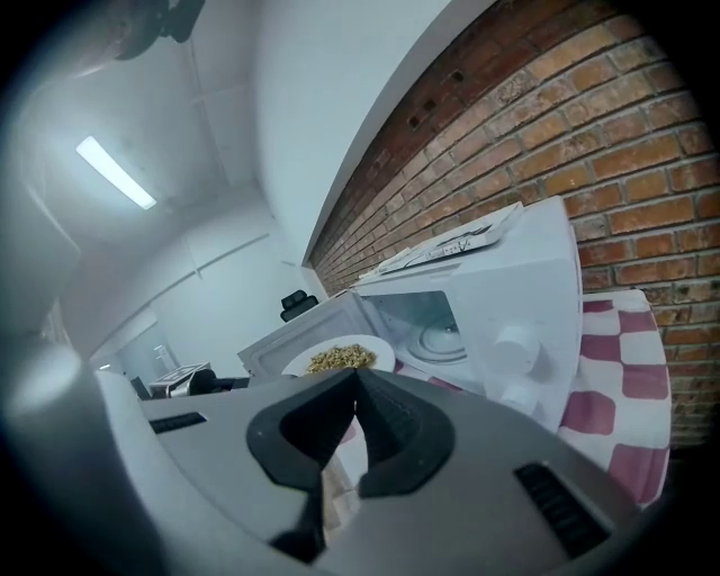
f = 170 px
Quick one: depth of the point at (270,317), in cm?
The camera is separated from the point at (270,317) by 237 cm.
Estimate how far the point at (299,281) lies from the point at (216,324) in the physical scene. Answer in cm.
The vector from the point at (216,324) to the point at (299,281) has a length of 143 cm.
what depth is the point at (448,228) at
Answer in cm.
The z-distance from the camera to the point at (448,228) is 51 cm.
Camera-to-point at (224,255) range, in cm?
From the lens, the point at (224,255) is about 212 cm away.
